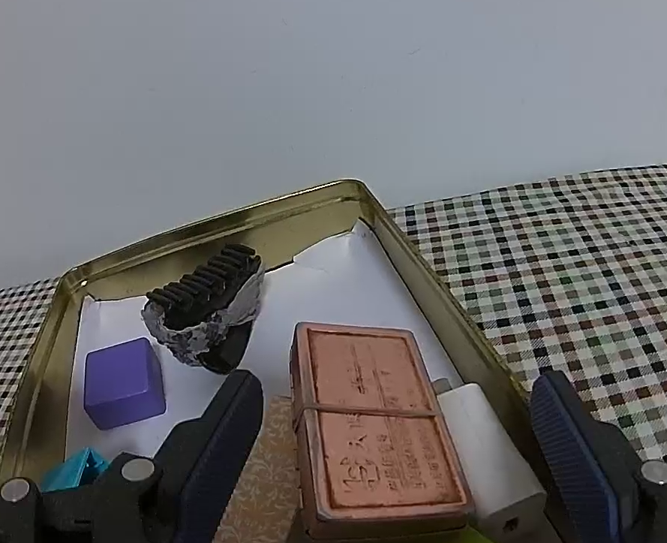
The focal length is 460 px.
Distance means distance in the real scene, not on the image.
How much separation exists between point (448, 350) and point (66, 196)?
32.2cm

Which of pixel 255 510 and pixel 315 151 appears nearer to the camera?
pixel 255 510

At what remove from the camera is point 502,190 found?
0.329 meters

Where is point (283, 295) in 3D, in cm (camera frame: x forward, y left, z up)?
(26.7, 2.9, -1.4)

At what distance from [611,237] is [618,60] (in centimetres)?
13.9

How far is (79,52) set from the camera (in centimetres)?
26.7

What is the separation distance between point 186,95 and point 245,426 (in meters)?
0.257

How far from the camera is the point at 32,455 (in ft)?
0.538

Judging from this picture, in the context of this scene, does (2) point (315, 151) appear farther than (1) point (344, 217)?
Yes

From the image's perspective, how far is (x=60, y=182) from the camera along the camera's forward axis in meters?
0.327

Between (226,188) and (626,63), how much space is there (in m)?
0.318

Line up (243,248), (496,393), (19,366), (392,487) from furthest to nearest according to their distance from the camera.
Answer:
1. (19,366)
2. (243,248)
3. (496,393)
4. (392,487)

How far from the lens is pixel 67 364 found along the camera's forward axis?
22.7cm

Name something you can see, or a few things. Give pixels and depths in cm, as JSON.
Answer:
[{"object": "white box", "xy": [488, 452], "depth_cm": 12.4}, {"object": "checked tablecloth", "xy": [653, 339], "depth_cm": 18.9}, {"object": "copper-pink box", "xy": [375, 429], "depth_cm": 12.2}, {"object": "patterned box", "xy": [255, 520], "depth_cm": 11.9}]

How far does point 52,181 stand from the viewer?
1.069 feet

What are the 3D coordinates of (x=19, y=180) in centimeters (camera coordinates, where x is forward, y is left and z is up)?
(32.4, 27.3, 7.3)

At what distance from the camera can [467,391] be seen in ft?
0.473

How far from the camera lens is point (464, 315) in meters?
0.160
